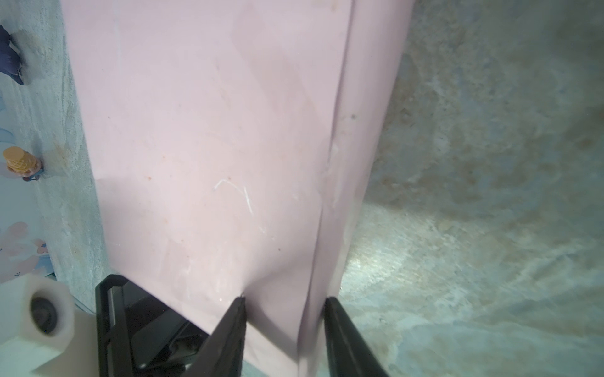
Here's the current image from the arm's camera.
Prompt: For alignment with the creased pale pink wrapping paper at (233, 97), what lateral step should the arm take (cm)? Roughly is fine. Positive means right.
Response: -2

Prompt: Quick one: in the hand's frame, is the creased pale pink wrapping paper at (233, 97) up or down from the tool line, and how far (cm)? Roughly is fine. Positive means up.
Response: 8

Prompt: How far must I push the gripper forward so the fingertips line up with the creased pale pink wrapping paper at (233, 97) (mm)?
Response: 16

